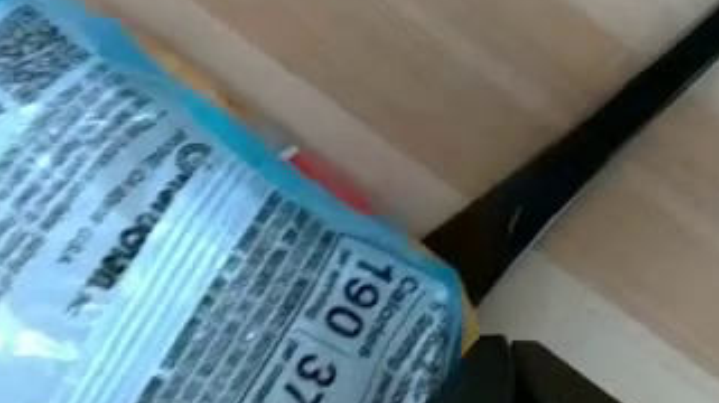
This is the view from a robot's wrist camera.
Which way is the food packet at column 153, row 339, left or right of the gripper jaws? left
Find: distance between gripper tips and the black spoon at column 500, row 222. 25 millimeters
